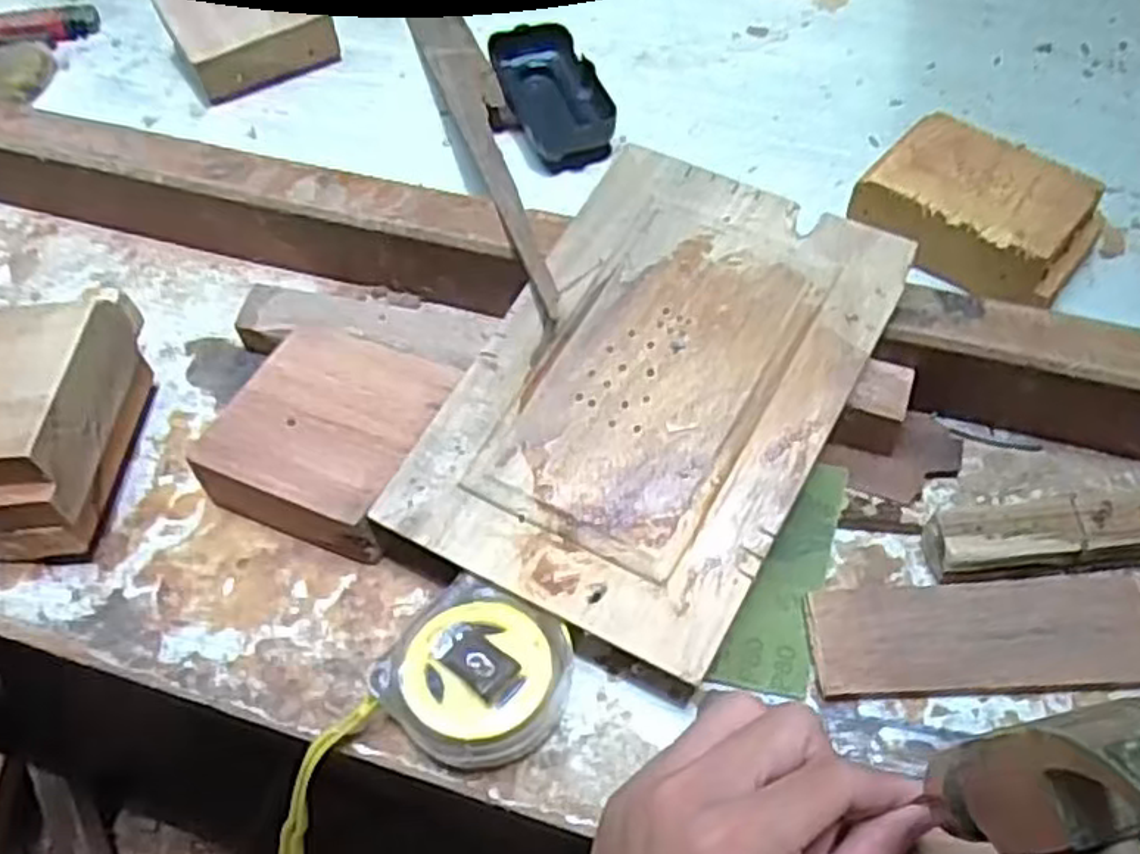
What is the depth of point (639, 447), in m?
0.40
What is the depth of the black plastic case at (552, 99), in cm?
57.6
